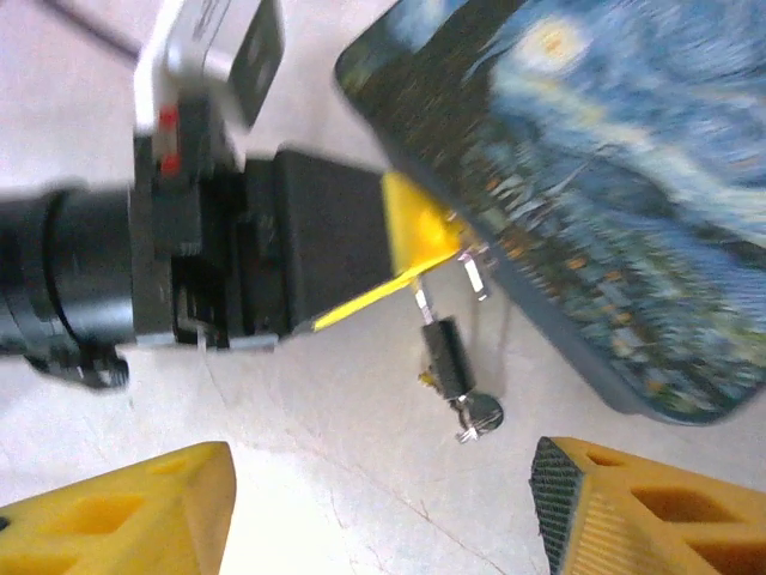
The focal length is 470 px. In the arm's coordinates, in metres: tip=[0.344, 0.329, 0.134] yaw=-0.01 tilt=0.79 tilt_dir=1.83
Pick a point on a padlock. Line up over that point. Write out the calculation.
Padlock: at (444, 350)
Spot straight below the gripper: (458, 448)
Offset right in the picture ≈ 0.001 m
Offset up in the picture ≈ 0.038 m
Picture right, in the arm's axes = (cos(yaw), sin(yaw)) = (cos(-0.01), sin(-0.01)) = (1.000, -0.010)
Picture up, in the arm's axes = (-sin(yaw), cos(yaw)) = (0.010, 1.000)
Move = offset right × picture right + offset up × picture up = 0.001 × (1.000, -0.010) + 0.038 × (0.010, 1.000) = (0.001, 0.038) m
New position = tip + move = (0.344, 0.329) + (0.001, 0.038) = (0.345, 0.367) m
Length of the move = √(0.001² + 0.038²) = 0.038 m
Lined up before the move (within 0.02 m)? 0.038 ≥ 0.02, so no
